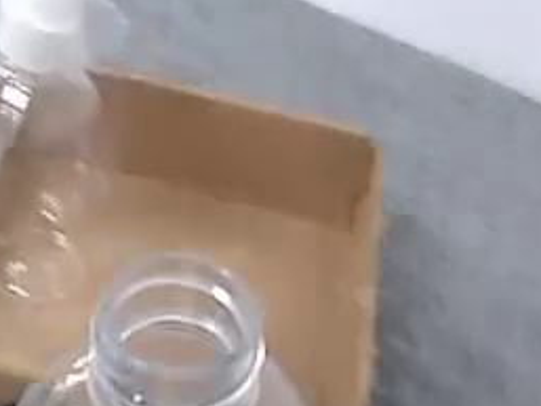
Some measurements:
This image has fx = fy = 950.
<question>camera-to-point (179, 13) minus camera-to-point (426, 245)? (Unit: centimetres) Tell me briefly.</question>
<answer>That's about 10.1 cm.</answer>
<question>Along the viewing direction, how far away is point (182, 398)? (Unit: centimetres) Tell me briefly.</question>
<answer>The depth is 11.9 cm.</answer>
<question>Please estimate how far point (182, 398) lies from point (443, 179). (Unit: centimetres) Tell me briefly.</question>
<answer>I'd say 37.5 cm.</answer>
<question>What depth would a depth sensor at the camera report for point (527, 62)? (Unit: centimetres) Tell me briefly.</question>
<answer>Depth: 56.3 cm.</answer>
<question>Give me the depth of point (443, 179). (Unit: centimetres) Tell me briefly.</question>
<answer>Around 48.0 cm.</answer>
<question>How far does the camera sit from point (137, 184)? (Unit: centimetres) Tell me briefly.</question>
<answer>Its depth is about 42.8 cm.</answer>
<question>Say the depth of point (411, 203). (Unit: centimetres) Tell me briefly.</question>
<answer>The depth is 46.2 cm.</answer>
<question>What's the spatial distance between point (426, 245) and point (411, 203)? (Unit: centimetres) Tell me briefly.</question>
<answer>roughly 2.7 cm</answer>
